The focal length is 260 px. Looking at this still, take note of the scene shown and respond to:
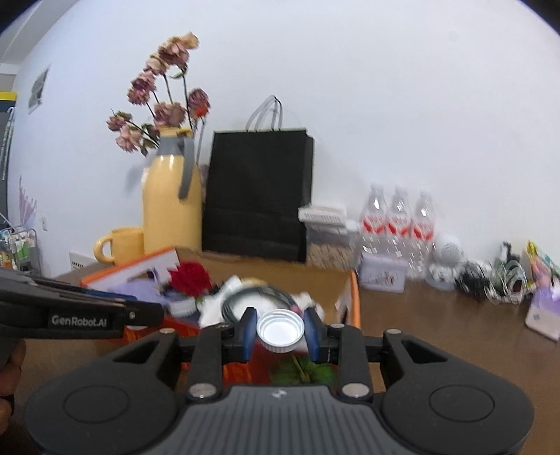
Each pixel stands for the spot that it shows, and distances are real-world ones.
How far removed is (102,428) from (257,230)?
1.933 ft

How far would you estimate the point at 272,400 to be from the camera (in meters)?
0.052

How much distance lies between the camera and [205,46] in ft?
2.135

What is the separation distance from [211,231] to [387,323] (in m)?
0.472

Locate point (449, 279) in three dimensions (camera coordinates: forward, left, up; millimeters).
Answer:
(565, -434, -70)

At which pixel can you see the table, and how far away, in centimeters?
[438,333], 35.4 centimeters

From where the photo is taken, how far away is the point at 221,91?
0.677m

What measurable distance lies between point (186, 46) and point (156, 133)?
234 mm

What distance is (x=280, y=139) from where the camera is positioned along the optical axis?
1.834 feet

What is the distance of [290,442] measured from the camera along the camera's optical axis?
39 millimetres

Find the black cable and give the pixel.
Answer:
(260,290)

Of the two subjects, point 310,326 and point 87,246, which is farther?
point 87,246

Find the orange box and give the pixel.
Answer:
(355,298)

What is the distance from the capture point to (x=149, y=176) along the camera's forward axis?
51.6 centimetres

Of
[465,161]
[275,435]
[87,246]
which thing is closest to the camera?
[275,435]

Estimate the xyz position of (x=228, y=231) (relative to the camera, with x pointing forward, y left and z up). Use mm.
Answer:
(641, 130, 51)

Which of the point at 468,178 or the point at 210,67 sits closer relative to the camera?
the point at 468,178

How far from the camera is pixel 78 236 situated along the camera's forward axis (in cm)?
102.3

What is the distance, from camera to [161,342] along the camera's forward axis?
3.10 inches

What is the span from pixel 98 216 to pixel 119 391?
1.194m

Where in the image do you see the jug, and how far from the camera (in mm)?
(172, 203), 510 mm
